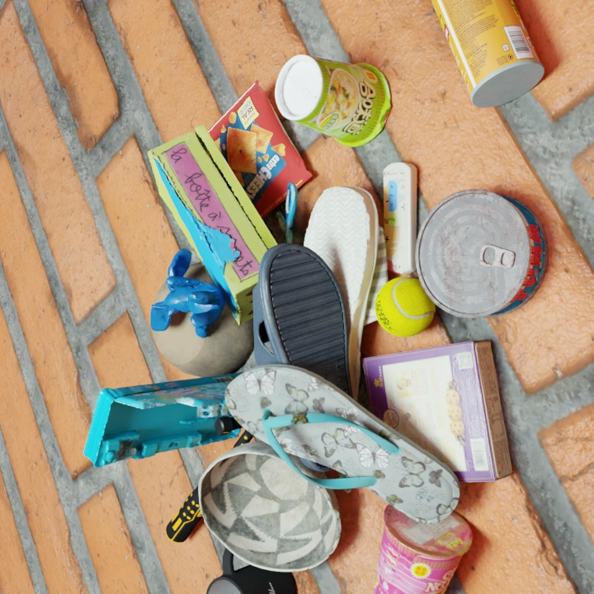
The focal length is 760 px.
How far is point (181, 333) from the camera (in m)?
0.996
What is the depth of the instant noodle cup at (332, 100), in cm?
86.0
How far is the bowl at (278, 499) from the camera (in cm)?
92.5
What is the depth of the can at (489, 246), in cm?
77.9
